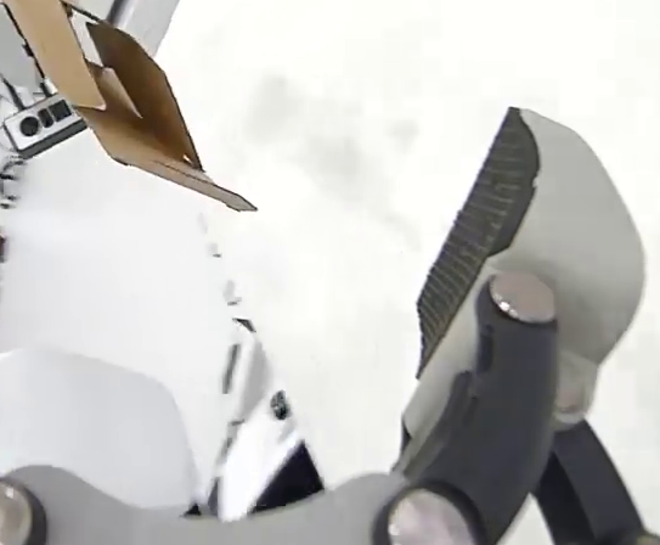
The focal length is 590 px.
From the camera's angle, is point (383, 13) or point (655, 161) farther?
point (383, 13)

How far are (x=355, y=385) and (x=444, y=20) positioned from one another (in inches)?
10.27

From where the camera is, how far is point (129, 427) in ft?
1.820

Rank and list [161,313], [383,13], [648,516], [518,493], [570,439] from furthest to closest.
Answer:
[161,313]
[383,13]
[648,516]
[570,439]
[518,493]

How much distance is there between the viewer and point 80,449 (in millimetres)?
509

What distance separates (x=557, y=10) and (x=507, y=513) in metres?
0.331

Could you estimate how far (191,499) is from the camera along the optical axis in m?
0.553

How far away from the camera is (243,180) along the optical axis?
596 mm

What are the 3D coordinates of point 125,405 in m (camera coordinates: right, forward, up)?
(-0.195, 0.570, -0.128)

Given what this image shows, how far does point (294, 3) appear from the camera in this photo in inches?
22.22

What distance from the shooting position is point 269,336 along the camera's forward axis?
52.7 centimetres

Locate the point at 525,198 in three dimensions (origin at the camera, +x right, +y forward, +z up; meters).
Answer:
(0.031, 0.099, 0.012)

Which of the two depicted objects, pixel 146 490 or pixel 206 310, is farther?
pixel 206 310

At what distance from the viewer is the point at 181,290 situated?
2.024 m

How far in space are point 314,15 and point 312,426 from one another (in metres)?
0.358

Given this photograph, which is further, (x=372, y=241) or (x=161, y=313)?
(x=161, y=313)

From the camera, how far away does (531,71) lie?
13.63 inches

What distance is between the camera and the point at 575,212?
3.85 inches

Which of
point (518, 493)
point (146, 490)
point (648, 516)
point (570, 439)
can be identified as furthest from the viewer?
point (146, 490)

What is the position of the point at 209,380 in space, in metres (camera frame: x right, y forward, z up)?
(-0.357, 1.763, -0.313)

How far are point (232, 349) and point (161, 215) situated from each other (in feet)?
2.863

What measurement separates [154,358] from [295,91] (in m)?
1.725

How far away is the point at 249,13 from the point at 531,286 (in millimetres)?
637
